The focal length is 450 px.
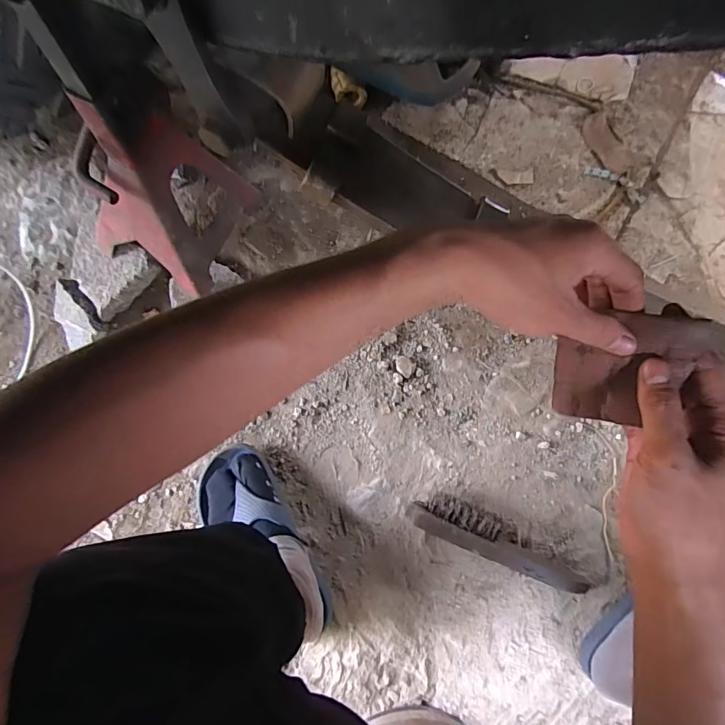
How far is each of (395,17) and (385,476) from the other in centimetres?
50.4

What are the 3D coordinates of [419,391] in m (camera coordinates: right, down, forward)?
(0.079, 0.040, 0.617)

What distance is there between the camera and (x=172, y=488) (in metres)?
0.604

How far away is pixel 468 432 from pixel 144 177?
0.494 m

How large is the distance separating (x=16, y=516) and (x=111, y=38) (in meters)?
0.412

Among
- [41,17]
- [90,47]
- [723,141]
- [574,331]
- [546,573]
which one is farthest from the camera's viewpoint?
[723,141]

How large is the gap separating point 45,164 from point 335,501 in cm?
65.8

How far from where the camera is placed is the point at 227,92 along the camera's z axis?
0.889ft

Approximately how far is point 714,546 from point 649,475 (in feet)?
0.154

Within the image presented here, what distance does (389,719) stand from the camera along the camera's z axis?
20.89 inches

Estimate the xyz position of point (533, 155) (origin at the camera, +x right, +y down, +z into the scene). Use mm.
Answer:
(265, -319, 690)

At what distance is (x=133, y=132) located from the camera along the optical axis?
17.42 inches

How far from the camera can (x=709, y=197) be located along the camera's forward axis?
2.245 feet

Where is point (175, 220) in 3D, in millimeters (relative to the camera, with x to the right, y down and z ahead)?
(-222, -168, 542)

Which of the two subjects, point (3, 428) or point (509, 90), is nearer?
point (3, 428)

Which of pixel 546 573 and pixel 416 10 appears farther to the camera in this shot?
pixel 546 573

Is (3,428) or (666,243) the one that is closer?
(3,428)

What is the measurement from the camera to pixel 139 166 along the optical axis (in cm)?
47.1

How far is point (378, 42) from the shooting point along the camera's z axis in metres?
0.204

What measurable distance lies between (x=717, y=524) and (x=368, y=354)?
440 mm

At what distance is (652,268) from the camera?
0.662 meters

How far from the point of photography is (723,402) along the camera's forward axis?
0.251m

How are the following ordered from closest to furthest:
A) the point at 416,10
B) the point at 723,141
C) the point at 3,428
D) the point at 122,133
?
the point at 3,428 < the point at 416,10 < the point at 122,133 < the point at 723,141
